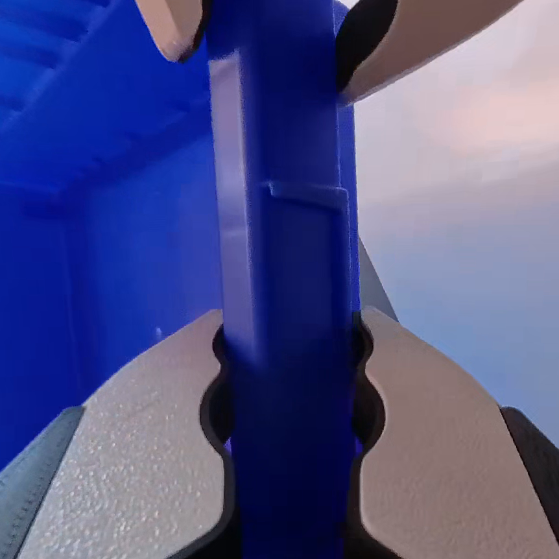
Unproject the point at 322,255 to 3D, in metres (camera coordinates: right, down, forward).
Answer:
(0.009, -0.004, 0.115)

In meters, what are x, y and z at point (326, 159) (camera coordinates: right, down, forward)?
(0.010, -0.025, 0.117)

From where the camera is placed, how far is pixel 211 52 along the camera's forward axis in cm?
11.5

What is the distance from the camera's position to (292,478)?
108mm

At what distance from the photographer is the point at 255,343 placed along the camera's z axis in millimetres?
106

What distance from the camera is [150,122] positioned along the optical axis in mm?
228

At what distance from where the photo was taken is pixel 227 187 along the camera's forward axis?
11.2cm

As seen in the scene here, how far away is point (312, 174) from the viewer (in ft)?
0.375

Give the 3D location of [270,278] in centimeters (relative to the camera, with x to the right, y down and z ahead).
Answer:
(-0.2, 0.1, 10.7)

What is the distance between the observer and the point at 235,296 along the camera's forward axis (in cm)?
11.1

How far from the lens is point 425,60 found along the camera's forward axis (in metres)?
0.111

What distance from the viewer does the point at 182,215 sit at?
0.732 feet
